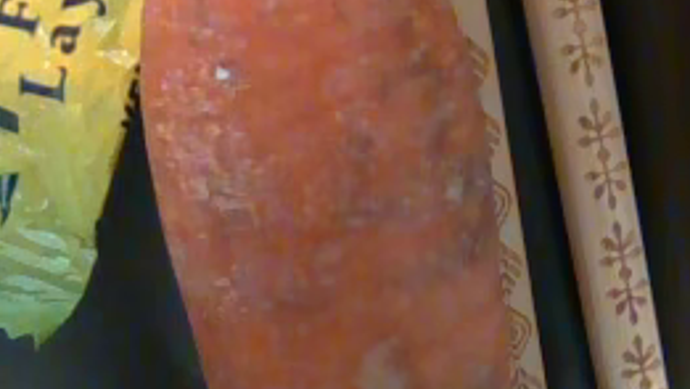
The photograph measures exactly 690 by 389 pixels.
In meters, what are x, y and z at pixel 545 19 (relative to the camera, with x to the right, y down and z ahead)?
(0.019, -0.017, 0.083)

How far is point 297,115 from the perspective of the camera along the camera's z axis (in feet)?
0.200

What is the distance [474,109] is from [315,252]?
0.056 ft

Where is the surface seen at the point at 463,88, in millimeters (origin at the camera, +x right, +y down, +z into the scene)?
(9, -8, 66)

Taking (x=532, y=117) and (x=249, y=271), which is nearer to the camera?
(x=249, y=271)

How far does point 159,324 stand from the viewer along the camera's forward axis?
0.096 meters

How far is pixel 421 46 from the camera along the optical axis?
0.207 feet

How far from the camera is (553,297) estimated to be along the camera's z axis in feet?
0.298

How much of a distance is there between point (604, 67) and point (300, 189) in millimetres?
38

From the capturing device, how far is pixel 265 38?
0.061 meters

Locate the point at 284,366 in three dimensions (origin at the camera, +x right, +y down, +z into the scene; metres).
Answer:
(-0.005, 0.013, 0.067)

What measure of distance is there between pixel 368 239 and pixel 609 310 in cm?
3.6

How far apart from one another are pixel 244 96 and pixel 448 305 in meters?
0.023

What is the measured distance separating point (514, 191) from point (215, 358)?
35 millimetres

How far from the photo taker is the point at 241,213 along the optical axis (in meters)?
0.063

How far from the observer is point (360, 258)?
0.209ft

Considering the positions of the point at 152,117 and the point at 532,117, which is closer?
the point at 152,117

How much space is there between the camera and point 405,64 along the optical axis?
0.062 metres

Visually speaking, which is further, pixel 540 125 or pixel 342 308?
pixel 540 125

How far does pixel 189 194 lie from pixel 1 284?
0.023 metres

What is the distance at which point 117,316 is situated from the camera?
96mm
